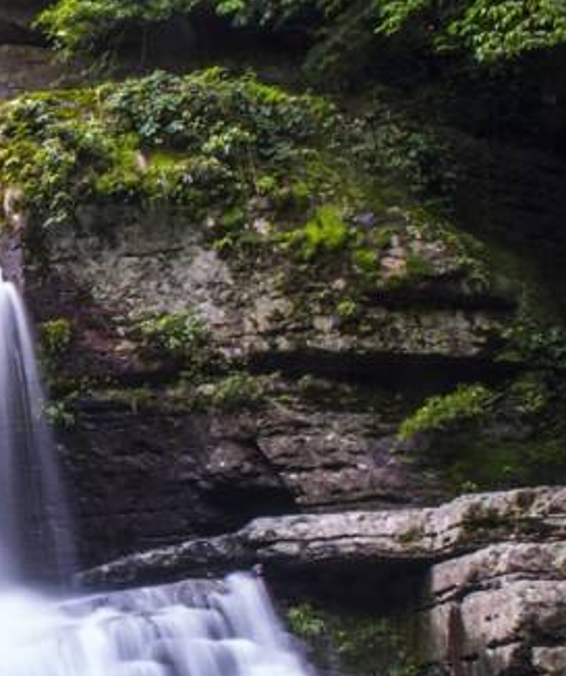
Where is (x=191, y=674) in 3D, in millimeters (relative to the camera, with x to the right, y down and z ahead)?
(-608, 2252, 10162)

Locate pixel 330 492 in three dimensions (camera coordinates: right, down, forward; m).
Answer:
(0.38, 1.24, 12.16)

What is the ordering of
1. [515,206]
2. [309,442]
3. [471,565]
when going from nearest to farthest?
1. [471,565]
2. [309,442]
3. [515,206]

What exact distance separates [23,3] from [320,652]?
9.53m

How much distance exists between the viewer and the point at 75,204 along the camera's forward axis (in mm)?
13414

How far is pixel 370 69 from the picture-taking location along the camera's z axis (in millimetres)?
15511

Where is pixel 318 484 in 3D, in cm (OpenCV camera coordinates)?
(28, 117, 1220)

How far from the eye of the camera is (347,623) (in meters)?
10.9

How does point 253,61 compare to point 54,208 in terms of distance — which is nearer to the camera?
point 54,208

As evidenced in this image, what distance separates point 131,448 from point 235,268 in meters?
1.81

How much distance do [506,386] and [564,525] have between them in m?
2.99

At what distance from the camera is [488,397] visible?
12651 mm

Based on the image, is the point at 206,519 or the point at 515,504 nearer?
the point at 515,504

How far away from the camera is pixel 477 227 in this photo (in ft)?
47.6

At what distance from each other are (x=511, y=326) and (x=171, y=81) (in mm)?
4027

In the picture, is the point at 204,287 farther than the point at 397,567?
Yes

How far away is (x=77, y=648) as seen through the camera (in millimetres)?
10026

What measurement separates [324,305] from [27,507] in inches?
116

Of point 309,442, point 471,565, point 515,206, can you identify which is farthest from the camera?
point 515,206

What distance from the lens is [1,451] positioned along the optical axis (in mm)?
12509

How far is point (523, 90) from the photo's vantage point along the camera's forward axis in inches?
613

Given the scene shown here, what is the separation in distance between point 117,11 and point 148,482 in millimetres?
5494

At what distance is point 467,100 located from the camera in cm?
1543
